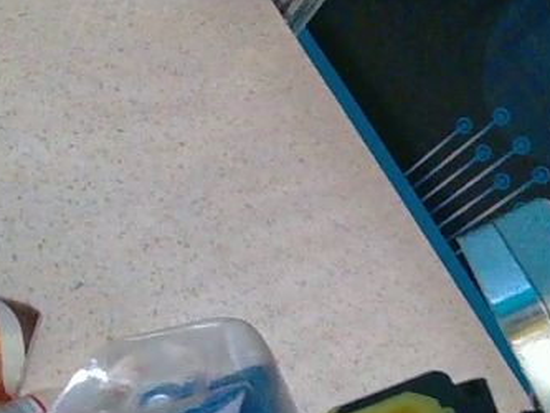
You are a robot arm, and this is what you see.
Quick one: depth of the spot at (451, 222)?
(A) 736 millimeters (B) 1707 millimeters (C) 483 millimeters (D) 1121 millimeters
A
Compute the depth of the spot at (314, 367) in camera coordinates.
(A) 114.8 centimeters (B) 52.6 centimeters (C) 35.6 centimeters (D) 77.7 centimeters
B
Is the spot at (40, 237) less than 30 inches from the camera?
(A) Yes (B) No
A
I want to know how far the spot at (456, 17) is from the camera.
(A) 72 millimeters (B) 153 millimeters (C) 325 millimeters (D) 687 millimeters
D
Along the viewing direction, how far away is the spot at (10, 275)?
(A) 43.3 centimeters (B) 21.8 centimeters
A
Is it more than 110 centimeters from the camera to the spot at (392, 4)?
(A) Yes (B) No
B
